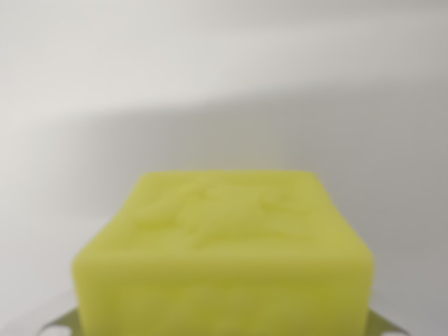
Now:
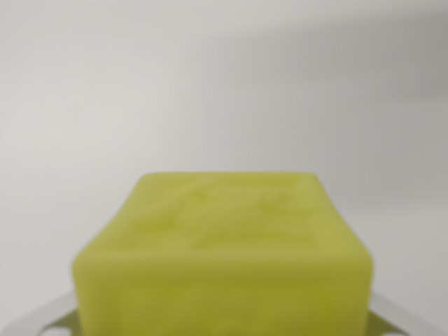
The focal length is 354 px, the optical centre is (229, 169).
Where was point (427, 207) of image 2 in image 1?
out of view
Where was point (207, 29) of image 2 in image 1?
out of view
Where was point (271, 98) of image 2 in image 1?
[332, 150]
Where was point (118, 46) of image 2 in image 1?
out of view
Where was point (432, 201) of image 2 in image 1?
out of view
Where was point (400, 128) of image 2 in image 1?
out of view
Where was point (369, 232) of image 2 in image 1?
out of view
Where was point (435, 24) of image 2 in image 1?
out of view
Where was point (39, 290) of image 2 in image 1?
out of view
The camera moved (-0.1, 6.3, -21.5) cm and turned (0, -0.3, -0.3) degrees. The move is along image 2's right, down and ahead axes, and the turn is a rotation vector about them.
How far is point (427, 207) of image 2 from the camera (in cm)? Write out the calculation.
Match in image 1: out of view, so can't triangulate
Depth ~ 37.5 cm
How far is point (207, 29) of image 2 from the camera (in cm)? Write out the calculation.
Match in image 1: out of view, so can't triangulate
Depth ~ 33.0 cm
